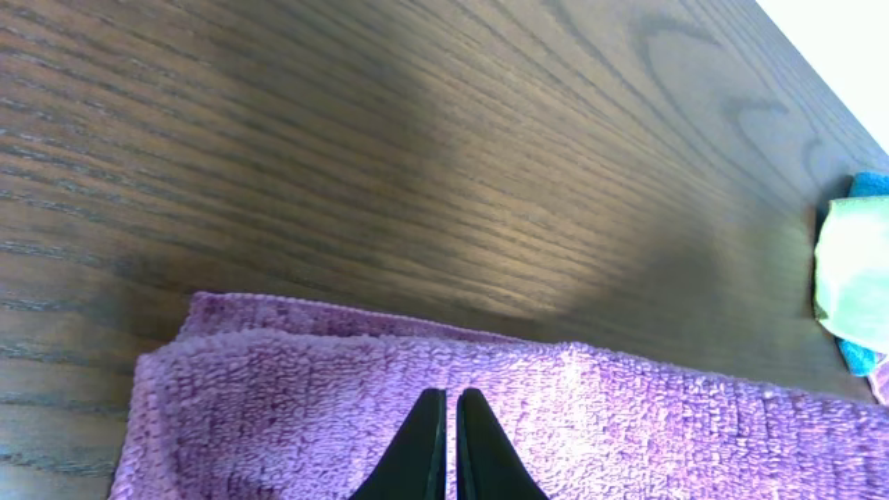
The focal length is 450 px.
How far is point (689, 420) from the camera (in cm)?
15.9
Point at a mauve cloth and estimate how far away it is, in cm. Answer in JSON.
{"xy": [275, 395], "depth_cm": 11.3}
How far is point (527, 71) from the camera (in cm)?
19.3
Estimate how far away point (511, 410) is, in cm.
14.0
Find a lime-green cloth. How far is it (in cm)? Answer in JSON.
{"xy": [853, 243], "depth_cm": 36.6}
